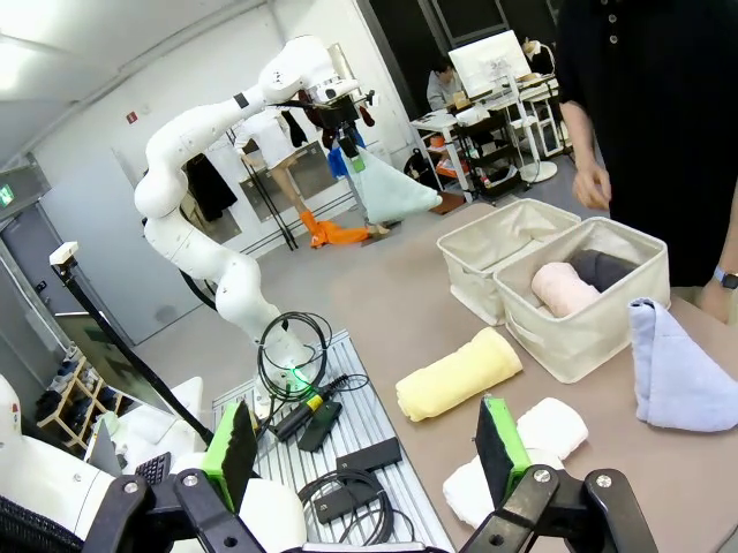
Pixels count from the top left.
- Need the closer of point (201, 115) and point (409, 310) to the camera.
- point (201, 115)
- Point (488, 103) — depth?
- 3.173m
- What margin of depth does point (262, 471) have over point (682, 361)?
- 0.518m
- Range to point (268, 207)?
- 4.251m
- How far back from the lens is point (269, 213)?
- 4.275m
